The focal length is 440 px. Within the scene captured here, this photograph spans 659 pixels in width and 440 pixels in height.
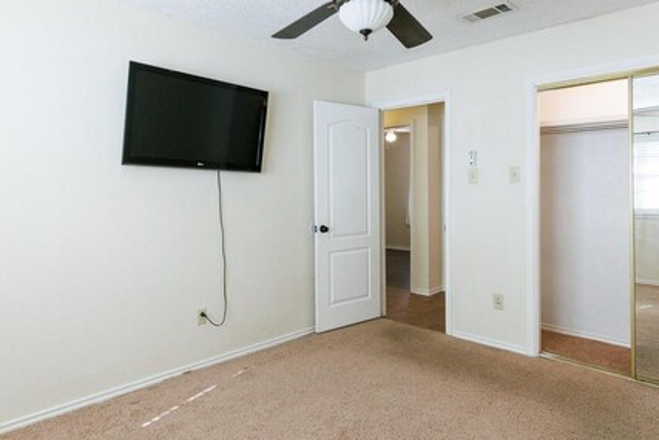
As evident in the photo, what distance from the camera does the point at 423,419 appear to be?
2.46 metres

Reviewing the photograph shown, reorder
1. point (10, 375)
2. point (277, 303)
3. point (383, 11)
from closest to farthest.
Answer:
1. point (383, 11)
2. point (10, 375)
3. point (277, 303)

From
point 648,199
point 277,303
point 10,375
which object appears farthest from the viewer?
point 277,303

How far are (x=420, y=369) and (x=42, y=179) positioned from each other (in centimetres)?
264

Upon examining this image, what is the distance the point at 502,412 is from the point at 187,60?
2.98 metres

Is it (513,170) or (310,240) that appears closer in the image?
(513,170)

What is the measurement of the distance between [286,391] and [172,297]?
994 mm

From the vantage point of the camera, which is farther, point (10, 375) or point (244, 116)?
point (244, 116)

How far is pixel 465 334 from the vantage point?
3725mm

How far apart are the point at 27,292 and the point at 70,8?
1.61 m

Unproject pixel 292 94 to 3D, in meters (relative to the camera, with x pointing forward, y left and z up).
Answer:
(3.69, 0.31, 1.07)

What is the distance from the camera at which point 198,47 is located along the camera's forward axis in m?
3.07

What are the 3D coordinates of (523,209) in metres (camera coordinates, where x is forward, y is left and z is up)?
(3.28, -1.47, 0.09)

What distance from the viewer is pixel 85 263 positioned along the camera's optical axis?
8.73ft

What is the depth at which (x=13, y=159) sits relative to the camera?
238 centimetres

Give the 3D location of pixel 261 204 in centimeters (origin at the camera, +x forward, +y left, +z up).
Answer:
(354, 54, 13)

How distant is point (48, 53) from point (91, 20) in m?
0.32

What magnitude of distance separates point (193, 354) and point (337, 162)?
76.4 inches

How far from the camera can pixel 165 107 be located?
2.81 meters

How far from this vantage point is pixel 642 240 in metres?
2.91

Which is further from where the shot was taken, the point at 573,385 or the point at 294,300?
the point at 294,300

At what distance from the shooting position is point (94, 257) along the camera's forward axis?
2.70m

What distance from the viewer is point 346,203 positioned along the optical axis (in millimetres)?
4049
